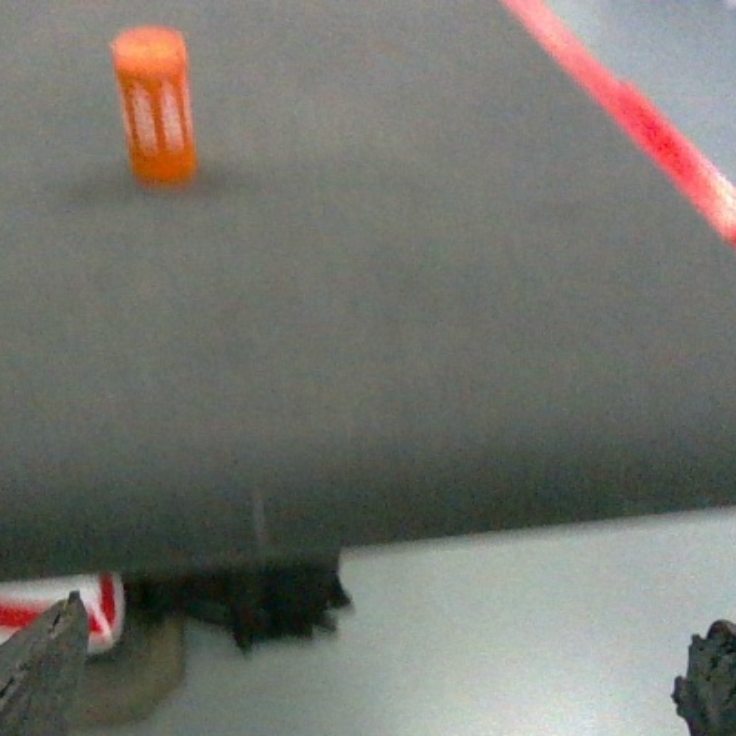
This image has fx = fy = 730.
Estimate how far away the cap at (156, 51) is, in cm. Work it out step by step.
Physical size ≈ 4.2 cm
Edge pixels: (113, 51), (184, 51)
Apparent size = 184 − 113 = 71 px
Depth = focal length × physical size / apparent size = 730 × 4.2 / 71 = 43.2 cm
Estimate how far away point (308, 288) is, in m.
0.421
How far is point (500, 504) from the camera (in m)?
0.359
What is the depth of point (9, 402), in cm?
35.5
